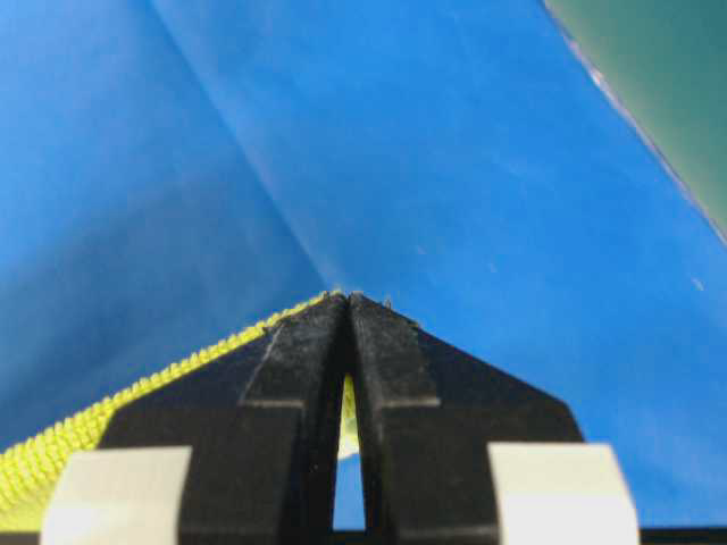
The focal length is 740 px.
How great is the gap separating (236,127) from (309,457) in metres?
0.291

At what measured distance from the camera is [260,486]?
0.252 ft

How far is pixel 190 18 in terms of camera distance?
378 mm

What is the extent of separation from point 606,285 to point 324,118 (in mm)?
157

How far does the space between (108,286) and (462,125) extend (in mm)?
186

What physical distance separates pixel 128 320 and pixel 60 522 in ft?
0.906

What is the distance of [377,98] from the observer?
367mm

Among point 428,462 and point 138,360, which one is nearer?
point 428,462

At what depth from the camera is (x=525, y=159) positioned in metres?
0.360

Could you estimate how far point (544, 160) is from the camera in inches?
14.18

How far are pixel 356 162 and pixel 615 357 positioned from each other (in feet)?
0.495

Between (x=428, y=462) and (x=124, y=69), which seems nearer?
(x=428, y=462)

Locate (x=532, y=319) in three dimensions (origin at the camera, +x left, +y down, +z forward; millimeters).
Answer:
(-79, 17, 338)

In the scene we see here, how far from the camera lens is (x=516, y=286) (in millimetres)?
342

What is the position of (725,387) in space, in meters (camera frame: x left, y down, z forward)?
(-0.165, 0.047, 0.332)

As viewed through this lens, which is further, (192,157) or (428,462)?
(192,157)

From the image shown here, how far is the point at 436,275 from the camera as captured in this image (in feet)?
1.122

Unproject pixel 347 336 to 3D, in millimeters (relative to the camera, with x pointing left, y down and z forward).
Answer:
(2, 10, 138)

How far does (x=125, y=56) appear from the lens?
37.1cm

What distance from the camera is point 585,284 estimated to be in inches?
13.54

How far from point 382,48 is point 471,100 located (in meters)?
0.053
